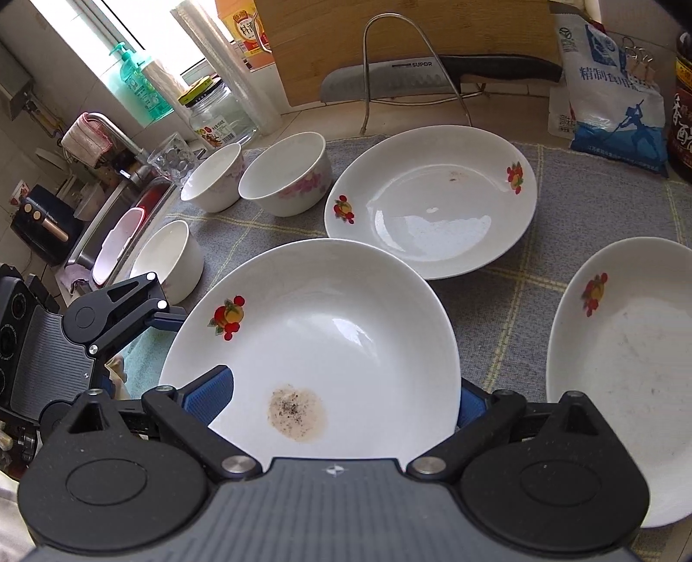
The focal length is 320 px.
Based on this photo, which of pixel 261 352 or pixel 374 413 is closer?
pixel 374 413

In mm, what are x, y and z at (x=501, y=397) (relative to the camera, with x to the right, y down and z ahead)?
(46, 34, 82)

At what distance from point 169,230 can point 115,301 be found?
0.196 m

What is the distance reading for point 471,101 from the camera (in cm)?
34.8

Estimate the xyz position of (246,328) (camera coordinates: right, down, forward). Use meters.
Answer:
(-0.060, 0.029, 0.190)

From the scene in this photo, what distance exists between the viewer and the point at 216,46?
1.239 ft

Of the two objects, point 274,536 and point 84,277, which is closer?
point 274,536

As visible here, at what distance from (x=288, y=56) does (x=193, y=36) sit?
174mm

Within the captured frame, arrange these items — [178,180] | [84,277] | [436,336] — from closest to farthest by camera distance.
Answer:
[436,336] < [178,180] < [84,277]

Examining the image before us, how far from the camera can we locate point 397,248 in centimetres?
27.0

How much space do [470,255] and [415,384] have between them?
0.134m

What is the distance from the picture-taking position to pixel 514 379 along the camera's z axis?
182 mm

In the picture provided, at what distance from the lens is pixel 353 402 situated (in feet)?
0.476

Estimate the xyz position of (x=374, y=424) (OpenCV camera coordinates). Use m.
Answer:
(0.013, 0.064, 0.134)

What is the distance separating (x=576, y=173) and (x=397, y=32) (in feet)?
0.777

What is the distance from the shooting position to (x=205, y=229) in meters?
0.432

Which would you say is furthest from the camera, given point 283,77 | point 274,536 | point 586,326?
point 283,77

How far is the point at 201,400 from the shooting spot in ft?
0.336

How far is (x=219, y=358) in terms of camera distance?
185 millimetres

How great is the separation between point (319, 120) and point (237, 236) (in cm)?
23.8

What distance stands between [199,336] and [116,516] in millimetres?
162

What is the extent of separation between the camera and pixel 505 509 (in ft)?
0.127

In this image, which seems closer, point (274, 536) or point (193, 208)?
point (274, 536)
